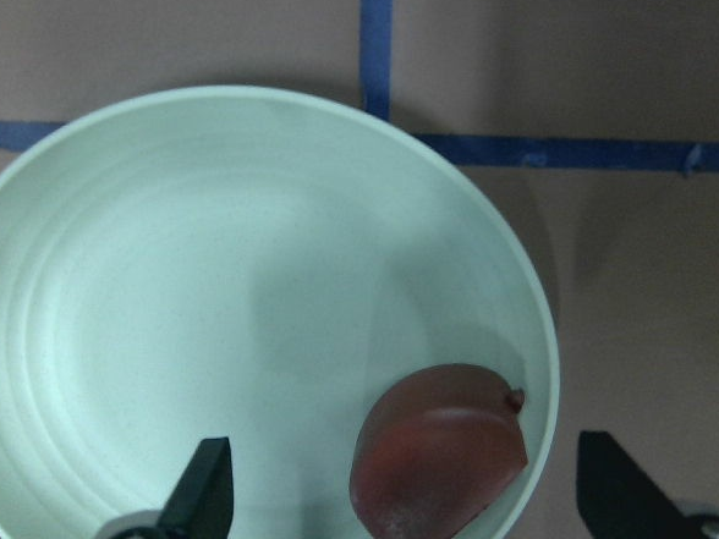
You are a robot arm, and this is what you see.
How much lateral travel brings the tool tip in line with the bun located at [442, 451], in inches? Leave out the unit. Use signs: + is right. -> 0.5
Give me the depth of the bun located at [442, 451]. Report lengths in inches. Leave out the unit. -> 6.7
